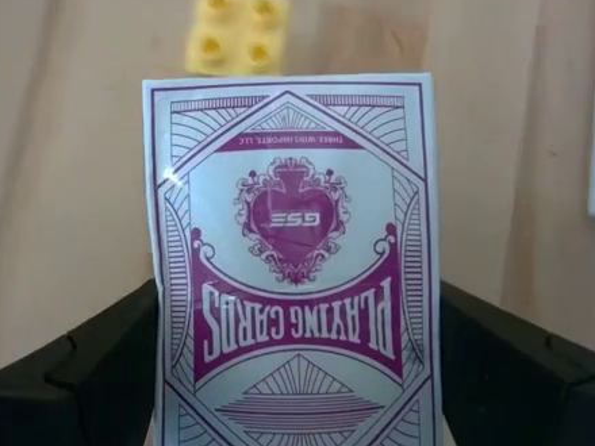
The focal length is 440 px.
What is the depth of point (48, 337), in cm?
15.4
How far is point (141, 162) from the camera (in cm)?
16.1
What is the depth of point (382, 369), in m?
0.087
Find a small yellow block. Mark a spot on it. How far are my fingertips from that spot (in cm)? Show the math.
Where the fingertips would meet: at (294, 295), depth ≈ 11.0 cm
Small yellow block: at (237, 38), depth ≈ 14.6 cm
Ahead = object depth - fingertip depth = 14.6 - 11.0 = 3.6 cm
Right of the fingertips ≈ -1.6 cm
Down from the fingertips ≈ -8.0 cm
Total distance = sqrt(ahead^2 + right^2 + down^2) = sqrt(3.6^2 + (-1.6)^2 + (-8.0)^2) = 8.9 cm
